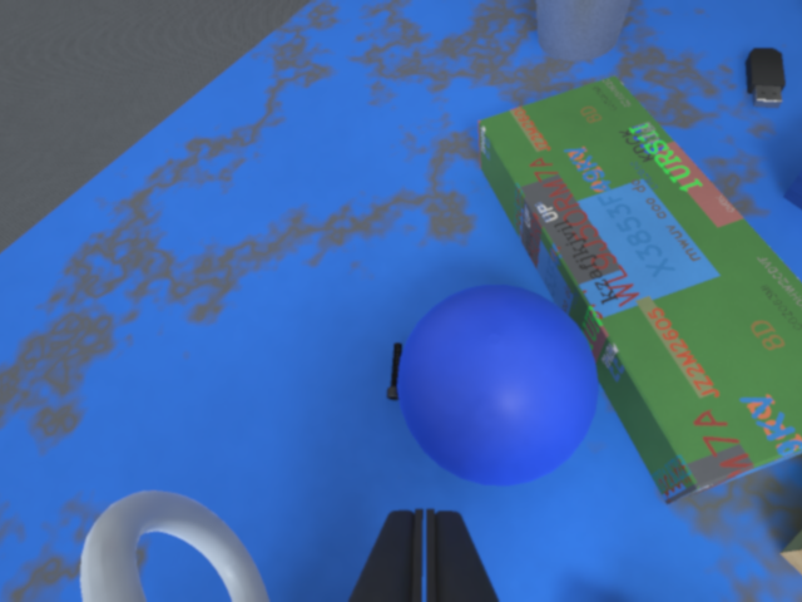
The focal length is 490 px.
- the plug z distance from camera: 26 centimetres
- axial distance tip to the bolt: 10 centimetres
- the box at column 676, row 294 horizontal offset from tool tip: 9 centimetres to the right
